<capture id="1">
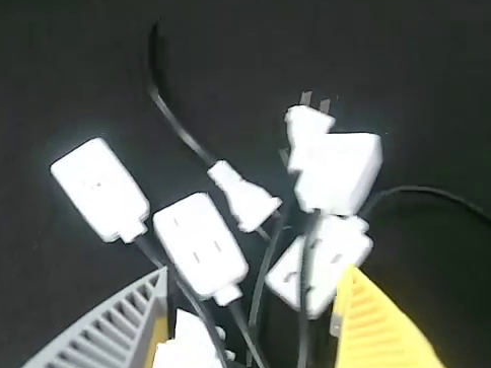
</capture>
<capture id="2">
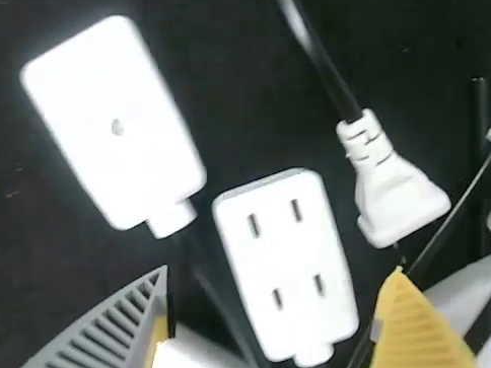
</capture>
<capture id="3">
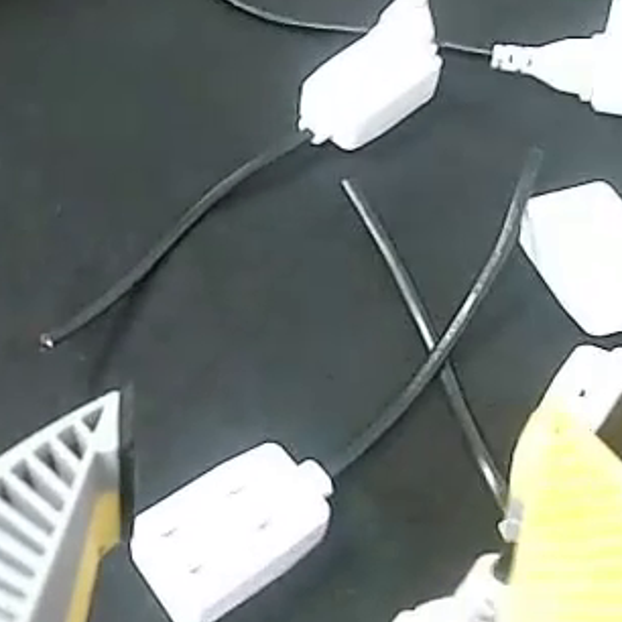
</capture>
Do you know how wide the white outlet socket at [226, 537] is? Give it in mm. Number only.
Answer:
32
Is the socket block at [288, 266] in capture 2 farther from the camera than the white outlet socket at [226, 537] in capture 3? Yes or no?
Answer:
No.
